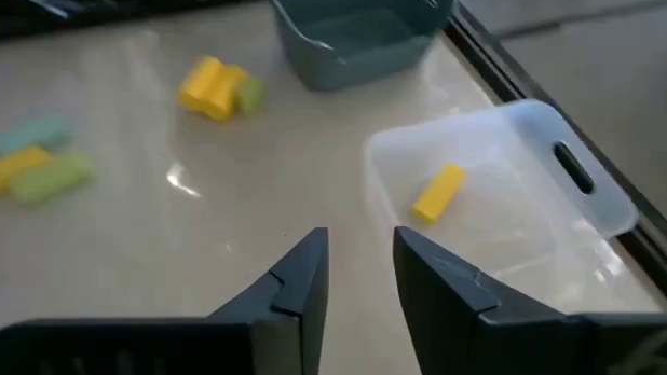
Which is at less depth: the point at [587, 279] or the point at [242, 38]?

The point at [587, 279] is nearer.

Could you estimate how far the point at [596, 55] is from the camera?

That's 1.812 metres.

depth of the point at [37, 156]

About 0.336 metres.

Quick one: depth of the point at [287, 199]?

Around 0.347 metres.

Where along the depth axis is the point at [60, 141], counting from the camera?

Somewhere near 0.363 metres.

